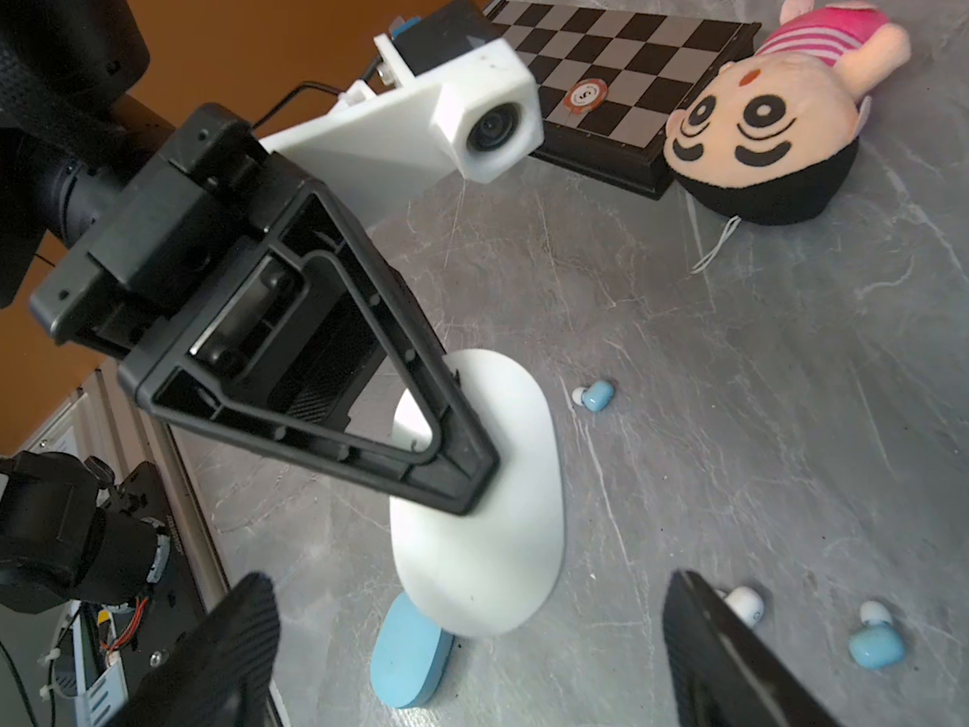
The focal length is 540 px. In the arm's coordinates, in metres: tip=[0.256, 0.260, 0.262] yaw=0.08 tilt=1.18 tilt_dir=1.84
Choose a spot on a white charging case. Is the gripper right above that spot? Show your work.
White charging case: at (487, 575)
Going straight down, the gripper lands at: (511, 618)
Error right in the picture ~ -0.003 m
Error up in the picture ~ 0.007 m
Picture right, in the arm's axes = (cos(yaw), sin(yaw)) = (cos(0.08), sin(0.08)) = (0.997, 0.080)
Picture up, in the arm's axes = (-sin(yaw), cos(yaw)) = (-0.080, 0.997)
Move = error right * picture right + error up * picture up = -0.003 * (0.997, 0.080) + 0.007 * (-0.080, 0.997) = (-0.004, 0.007) m
Goal = tip + move = (0.256, 0.260) + (-0.004, 0.007) = (0.252, 0.267) m
Length of the move = sqrt((-0.004)**2 + 0.007**2) = 0.008 m
Lined up (within 0.02 m)? 0.008 < 0.02, so yes
